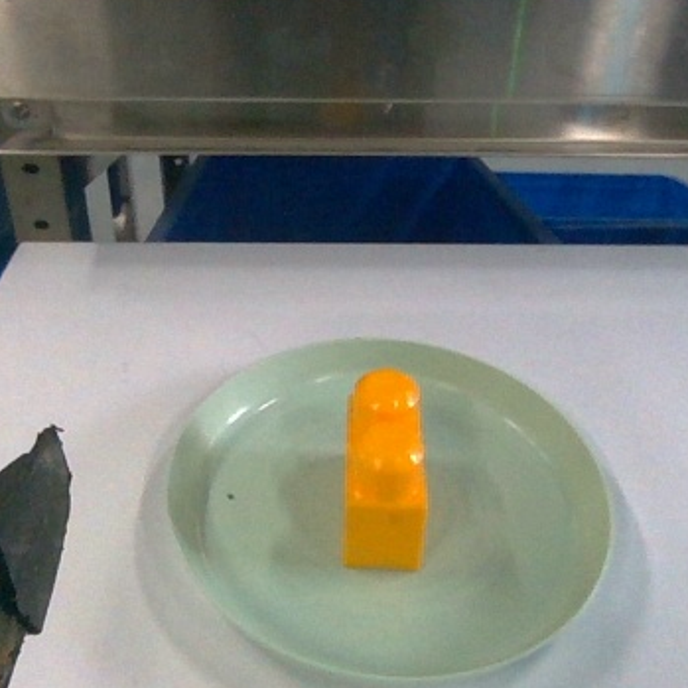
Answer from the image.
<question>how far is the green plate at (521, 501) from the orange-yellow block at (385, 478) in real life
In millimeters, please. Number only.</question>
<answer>80</answer>
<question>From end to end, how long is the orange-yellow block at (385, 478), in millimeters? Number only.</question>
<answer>75</answer>
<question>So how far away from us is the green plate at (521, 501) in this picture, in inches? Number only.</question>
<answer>13.0</answer>
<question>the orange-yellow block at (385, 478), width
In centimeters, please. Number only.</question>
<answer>2.8</answer>
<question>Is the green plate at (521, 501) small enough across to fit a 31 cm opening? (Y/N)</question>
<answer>Y.</answer>
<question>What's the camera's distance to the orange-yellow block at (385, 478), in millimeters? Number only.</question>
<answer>283</answer>
